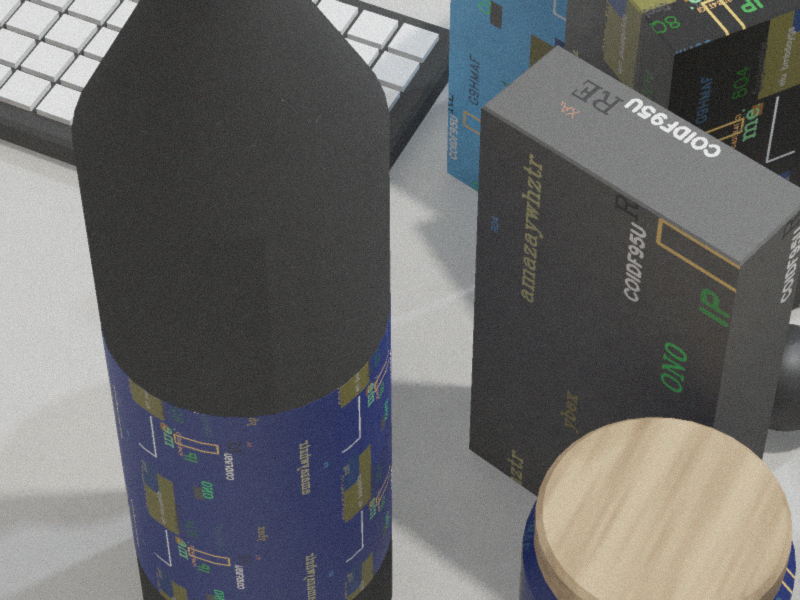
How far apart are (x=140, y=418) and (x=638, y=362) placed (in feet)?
0.537

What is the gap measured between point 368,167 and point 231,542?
152 millimetres

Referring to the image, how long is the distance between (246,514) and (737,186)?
17.9cm

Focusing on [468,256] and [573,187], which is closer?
[573,187]

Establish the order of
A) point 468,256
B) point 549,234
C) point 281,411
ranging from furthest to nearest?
point 468,256 → point 549,234 → point 281,411

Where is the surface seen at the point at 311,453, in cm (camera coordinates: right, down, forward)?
(-2.6, 4.6, 69.6)

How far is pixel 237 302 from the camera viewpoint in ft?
2.084

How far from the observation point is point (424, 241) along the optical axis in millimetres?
927

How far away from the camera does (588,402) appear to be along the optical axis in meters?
0.783

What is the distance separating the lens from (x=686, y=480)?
69.5 cm

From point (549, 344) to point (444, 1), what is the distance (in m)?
0.283

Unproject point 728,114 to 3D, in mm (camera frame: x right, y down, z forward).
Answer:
(112, -63, 792)

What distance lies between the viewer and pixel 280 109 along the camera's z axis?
60.7 centimetres

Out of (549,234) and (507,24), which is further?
(507,24)

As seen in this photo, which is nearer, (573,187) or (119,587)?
(573,187)

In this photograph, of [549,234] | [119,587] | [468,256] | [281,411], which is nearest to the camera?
[281,411]

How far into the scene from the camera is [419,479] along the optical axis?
851 mm

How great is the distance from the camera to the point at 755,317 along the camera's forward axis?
716mm

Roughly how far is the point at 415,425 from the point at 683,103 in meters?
0.170

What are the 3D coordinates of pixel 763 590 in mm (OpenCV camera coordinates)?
(105, 84, 671)

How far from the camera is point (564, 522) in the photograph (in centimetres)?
68.5

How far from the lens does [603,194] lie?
2.318 feet

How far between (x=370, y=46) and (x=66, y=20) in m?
0.130
